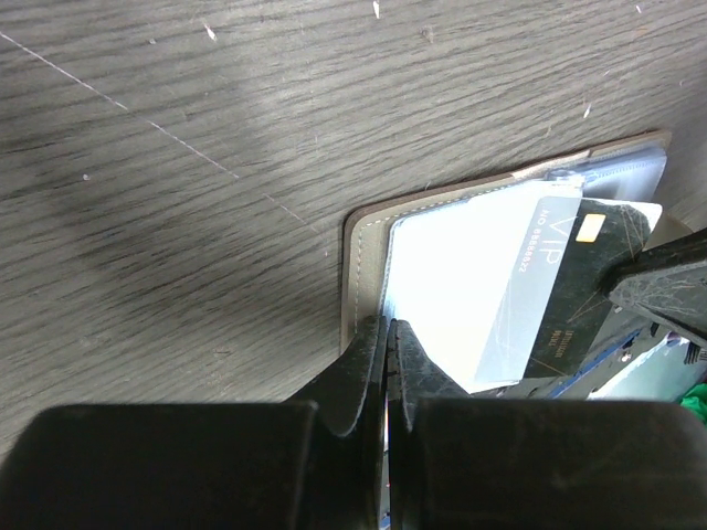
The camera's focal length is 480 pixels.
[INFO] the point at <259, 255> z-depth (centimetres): 11.4
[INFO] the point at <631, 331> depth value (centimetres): 30.8
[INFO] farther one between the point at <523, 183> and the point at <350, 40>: point at <523, 183>
